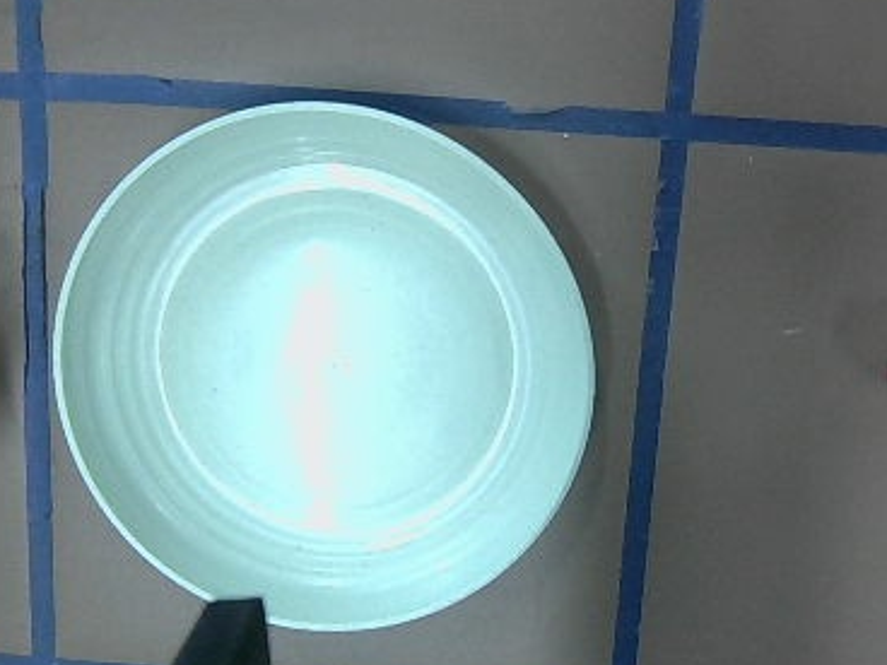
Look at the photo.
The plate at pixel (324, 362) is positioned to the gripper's left.
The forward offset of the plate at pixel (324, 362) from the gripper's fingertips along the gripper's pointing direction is 27.0 centimeters.
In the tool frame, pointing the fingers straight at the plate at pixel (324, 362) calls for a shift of 9.4 centimeters left and 2.4 centimeters down.
